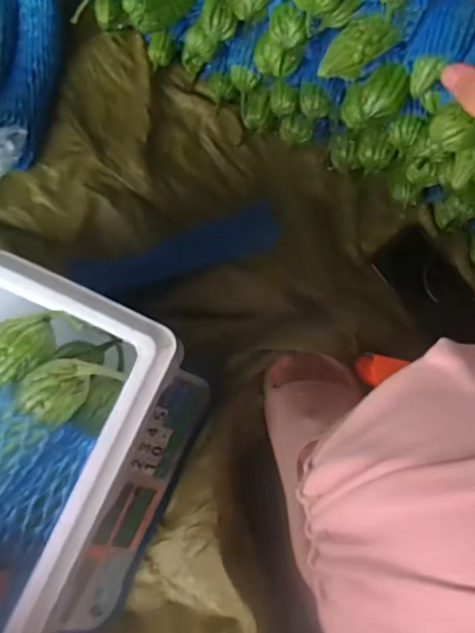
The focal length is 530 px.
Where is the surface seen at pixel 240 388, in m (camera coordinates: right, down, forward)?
(0.004, 0.083, 0.621)

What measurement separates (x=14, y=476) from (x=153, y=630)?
30.0 cm

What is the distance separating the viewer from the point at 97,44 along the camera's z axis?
2.187 ft

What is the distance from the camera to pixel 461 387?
0.20 meters

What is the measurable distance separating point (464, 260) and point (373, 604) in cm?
53.7

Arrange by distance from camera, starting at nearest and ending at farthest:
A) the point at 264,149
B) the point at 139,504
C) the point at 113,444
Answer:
the point at 113,444, the point at 139,504, the point at 264,149

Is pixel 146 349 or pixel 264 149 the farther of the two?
pixel 264 149

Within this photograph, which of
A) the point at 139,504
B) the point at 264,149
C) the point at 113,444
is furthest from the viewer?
the point at 264,149

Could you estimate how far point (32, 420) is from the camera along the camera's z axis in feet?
1.26

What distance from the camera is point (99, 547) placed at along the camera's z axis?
1.833 feet

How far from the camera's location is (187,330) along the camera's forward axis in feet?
1.99

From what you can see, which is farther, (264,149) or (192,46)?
(264,149)

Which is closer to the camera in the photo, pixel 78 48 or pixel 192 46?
pixel 192 46

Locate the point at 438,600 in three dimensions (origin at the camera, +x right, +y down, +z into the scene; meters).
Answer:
(0.066, 0.094, 0.182)

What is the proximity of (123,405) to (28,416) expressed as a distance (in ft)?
0.24

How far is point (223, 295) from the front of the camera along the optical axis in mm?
622

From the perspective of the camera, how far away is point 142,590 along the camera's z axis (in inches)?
23.94

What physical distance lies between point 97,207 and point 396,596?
56.5 centimetres

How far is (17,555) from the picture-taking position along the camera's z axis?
0.41m

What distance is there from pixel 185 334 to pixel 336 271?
0.20 metres

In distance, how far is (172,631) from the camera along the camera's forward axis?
22.95 inches

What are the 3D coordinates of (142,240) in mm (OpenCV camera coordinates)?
(-114, -91, 634)

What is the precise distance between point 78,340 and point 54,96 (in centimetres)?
35.8
